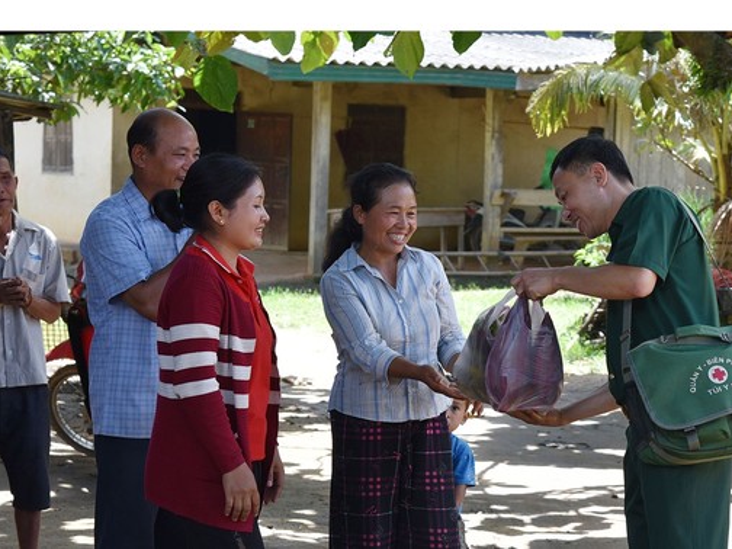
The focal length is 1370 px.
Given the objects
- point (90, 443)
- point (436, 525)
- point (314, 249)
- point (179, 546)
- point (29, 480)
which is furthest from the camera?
point (314, 249)

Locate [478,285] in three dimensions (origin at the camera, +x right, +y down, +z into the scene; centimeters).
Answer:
(147, 14, 1783)

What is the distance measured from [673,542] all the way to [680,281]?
71cm

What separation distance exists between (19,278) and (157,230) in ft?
4.56

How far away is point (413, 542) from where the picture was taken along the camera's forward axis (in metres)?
4.37

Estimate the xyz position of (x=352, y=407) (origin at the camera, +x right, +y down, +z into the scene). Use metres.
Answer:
(-0.04, 0.43, 4.39)

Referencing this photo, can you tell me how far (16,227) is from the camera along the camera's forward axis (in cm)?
557

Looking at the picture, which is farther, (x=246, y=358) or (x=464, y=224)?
(x=464, y=224)

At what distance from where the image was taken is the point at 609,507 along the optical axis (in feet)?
23.2

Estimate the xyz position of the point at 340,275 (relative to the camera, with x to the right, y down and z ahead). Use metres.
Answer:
(-0.08, 0.00, 4.43)

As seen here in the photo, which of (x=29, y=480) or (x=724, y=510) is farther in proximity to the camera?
(x=29, y=480)

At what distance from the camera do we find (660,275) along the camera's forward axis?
370 cm

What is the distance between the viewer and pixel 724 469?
3.82 metres

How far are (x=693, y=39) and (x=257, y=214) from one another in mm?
3801

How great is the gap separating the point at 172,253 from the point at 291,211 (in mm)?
17330

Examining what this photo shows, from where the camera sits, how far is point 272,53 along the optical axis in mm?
17310

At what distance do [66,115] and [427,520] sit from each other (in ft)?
27.1

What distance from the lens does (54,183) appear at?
21.7 m

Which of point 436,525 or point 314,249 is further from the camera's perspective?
point 314,249

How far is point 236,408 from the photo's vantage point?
368cm

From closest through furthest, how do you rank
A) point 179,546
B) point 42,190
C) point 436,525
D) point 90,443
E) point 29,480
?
point 179,546, point 436,525, point 29,480, point 90,443, point 42,190

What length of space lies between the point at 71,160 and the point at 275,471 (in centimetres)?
1801

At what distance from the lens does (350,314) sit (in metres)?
4.37
